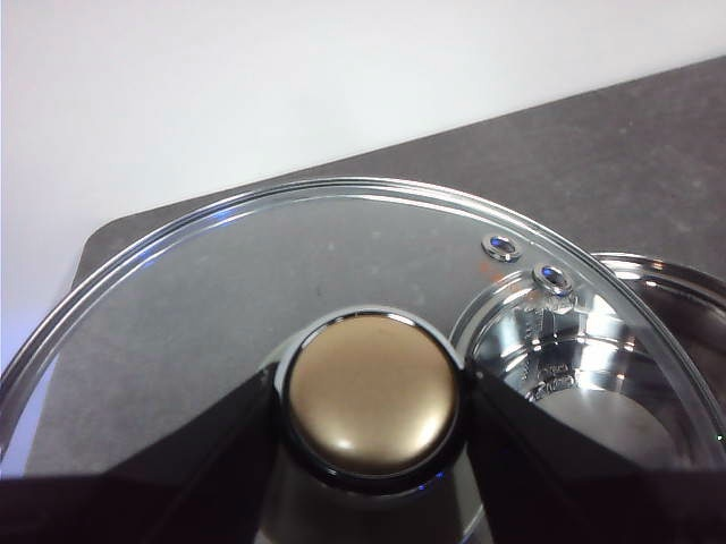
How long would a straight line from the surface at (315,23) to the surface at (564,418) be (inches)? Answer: 24.9
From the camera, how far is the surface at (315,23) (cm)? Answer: 71.2
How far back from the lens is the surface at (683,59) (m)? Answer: 0.869
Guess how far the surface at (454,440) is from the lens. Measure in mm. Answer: 105
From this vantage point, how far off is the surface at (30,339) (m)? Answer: 0.173
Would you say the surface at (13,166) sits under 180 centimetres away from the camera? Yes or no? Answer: Yes.
